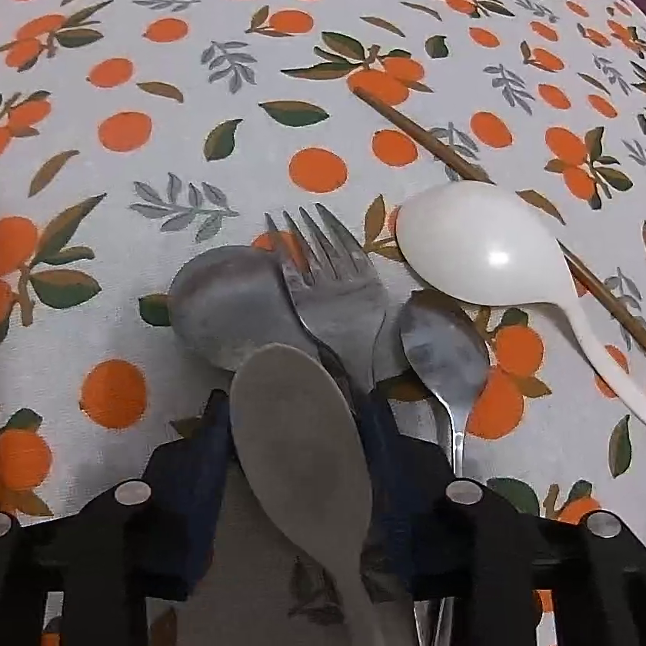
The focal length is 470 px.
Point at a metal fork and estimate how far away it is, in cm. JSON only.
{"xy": [336, 288], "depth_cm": 14.1}
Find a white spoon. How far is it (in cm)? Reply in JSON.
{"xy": [481, 246], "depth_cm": 15.0}
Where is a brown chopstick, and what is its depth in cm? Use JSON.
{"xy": [434, 145], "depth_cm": 18.1}
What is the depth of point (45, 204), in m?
0.155
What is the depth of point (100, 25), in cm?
20.0
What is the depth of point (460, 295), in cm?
15.1
